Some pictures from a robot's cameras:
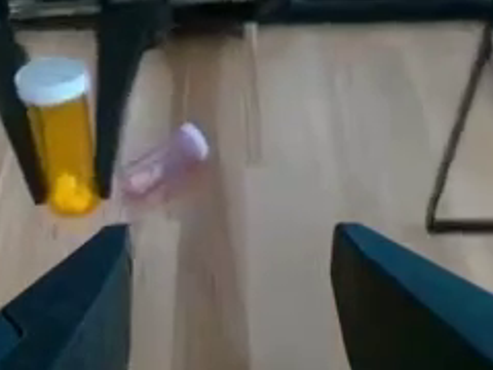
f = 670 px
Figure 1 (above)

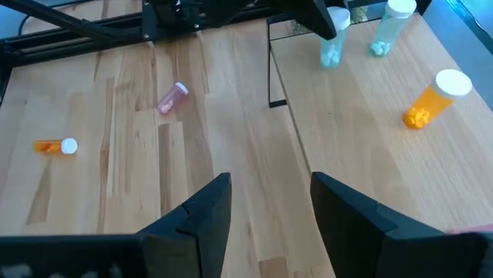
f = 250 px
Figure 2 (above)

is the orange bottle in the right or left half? Right
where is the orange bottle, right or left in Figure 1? Left
